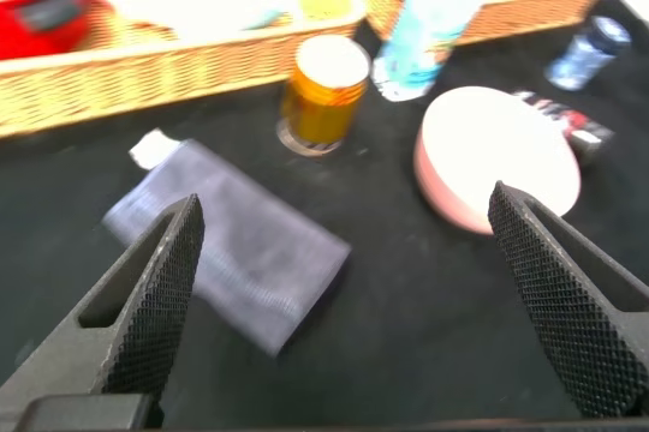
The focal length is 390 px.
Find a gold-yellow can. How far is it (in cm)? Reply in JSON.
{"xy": [328, 77], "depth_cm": 31.3}
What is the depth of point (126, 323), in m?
0.075
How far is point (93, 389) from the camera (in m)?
0.064
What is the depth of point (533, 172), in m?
0.361
